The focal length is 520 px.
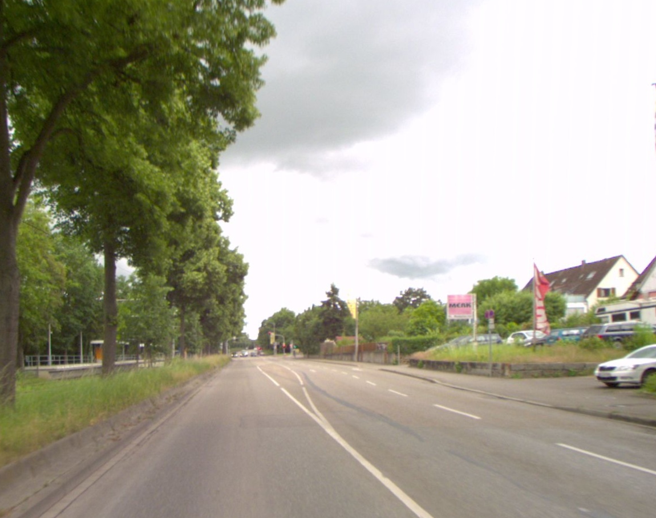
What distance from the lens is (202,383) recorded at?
83.5 ft

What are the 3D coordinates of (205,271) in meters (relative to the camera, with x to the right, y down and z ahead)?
(-7.52, 0.68, 30.60)

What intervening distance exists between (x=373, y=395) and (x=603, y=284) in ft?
222

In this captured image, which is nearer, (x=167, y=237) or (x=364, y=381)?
(x=167, y=237)

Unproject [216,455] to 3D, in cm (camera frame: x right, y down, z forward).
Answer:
(-185, 319, 797)

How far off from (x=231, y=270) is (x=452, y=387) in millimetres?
16968

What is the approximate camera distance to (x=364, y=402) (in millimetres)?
15365

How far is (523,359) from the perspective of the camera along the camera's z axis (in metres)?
25.7

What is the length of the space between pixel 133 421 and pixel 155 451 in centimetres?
257

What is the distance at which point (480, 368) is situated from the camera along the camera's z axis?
27.6 meters

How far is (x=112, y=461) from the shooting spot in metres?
7.16

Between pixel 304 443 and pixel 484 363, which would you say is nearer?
pixel 304 443

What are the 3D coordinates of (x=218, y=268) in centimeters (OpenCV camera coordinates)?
(-656, 46, 2988)

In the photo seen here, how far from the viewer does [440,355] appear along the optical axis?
35.1 m

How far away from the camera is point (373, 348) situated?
5675 cm

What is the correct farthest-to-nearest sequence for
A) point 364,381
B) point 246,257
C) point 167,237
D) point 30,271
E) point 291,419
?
point 30,271 > point 246,257 > point 364,381 > point 167,237 > point 291,419

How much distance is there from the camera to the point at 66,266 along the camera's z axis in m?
47.9

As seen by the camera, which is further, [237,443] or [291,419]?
[291,419]

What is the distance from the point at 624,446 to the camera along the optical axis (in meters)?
9.19

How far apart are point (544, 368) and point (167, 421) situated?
738 inches

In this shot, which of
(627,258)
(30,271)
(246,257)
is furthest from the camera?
(627,258)

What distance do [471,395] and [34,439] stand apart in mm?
15124

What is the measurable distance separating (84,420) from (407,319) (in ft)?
207
